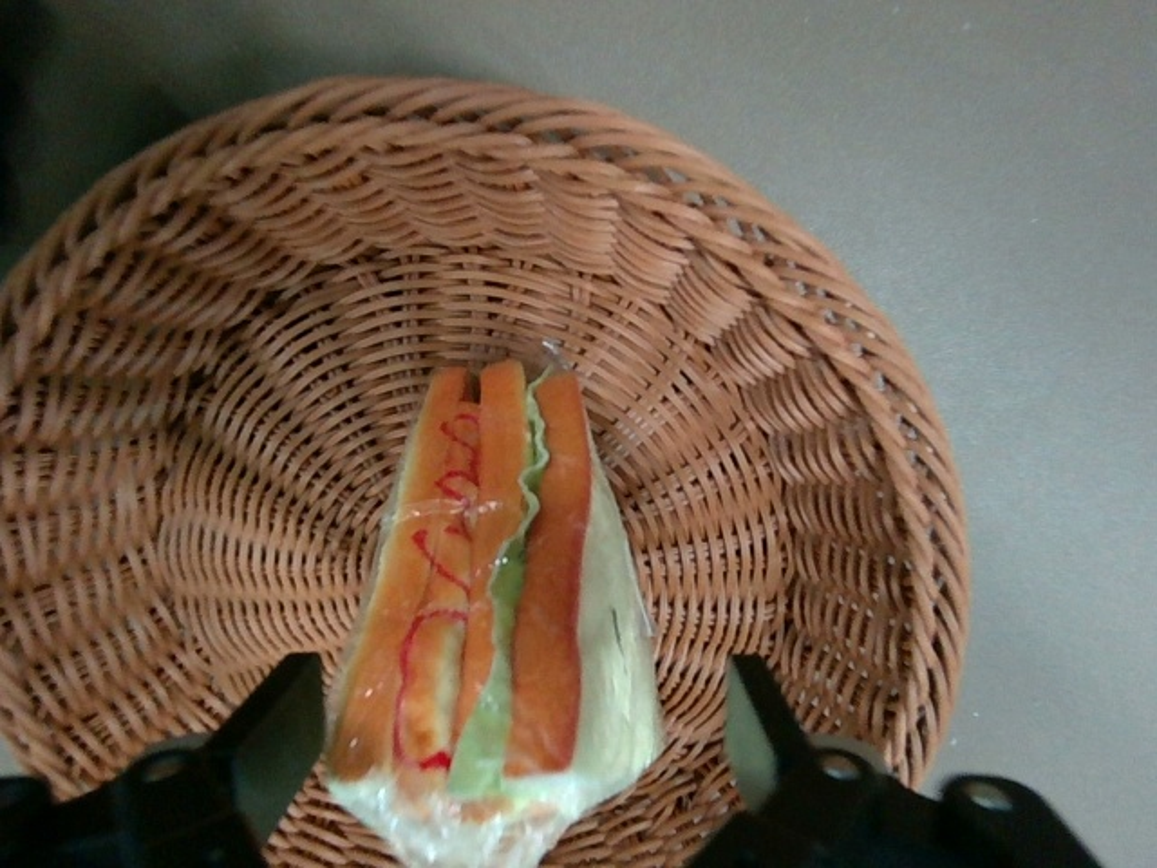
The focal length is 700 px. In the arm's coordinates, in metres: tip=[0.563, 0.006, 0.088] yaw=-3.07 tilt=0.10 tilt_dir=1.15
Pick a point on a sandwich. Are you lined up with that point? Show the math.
Sandwich: pixel (498, 624)
Going straight down, the gripper lands at: (531, 668)
Gap right in the image ≈ -0.003 m
Gap up in the image ≈ 0.023 m
Image right, in the arm's axes = (cos(yaw), sin(yaw)) = (cos(-3.07), sin(-3.07)) = (-0.997, -0.072)
Image up, in the arm's axes = (-sin(yaw), cos(yaw)) = (0.072, -0.997)
Move = gap right * image right + gap up * image up = -0.003 * (-0.997, -0.072) + 0.023 * (0.072, -0.997) = (0.005, -0.023) m
Goal = tip + move = (0.563, 0.006) + (0.005, -0.023) = (0.568, -0.017) m
Distance to move = sqrt(0.005^2 + (-0.023)^2) = 0.024 m
Lined up (within 0.02 m)? 0.024 >= 0.02, so no
